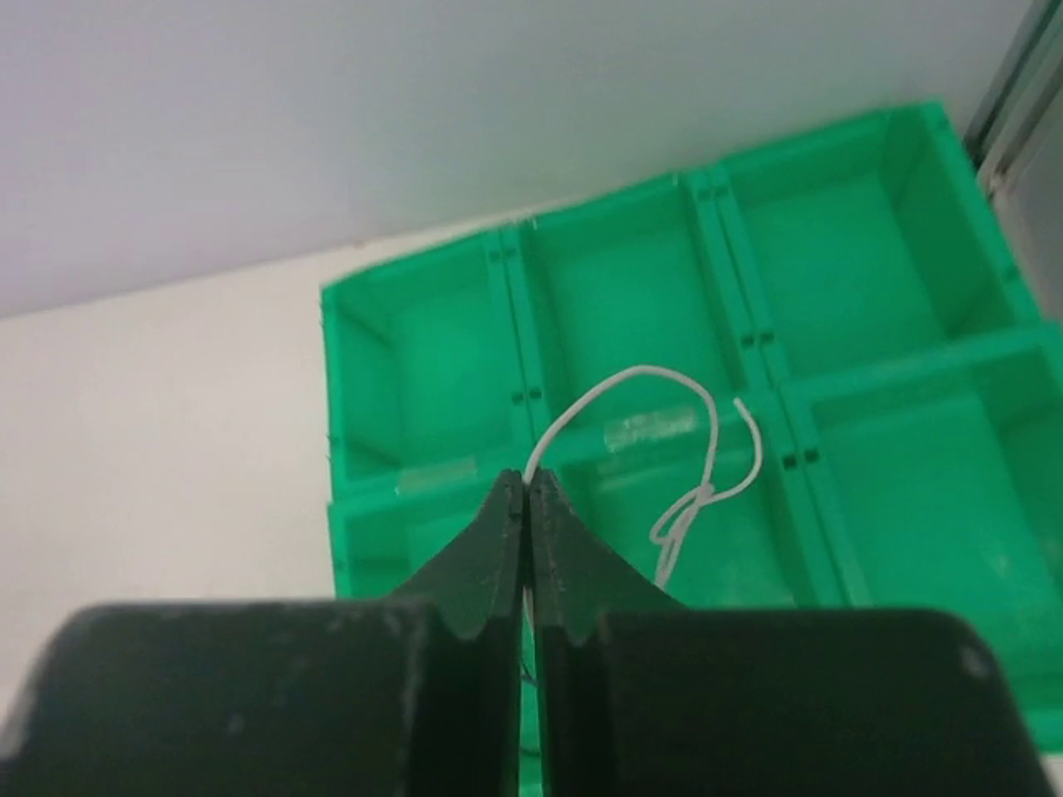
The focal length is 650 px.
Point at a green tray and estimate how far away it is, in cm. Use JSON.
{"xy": [872, 256], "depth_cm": 39.4}
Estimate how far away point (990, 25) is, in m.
0.341
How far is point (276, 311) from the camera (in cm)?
51.9
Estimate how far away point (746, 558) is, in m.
0.357
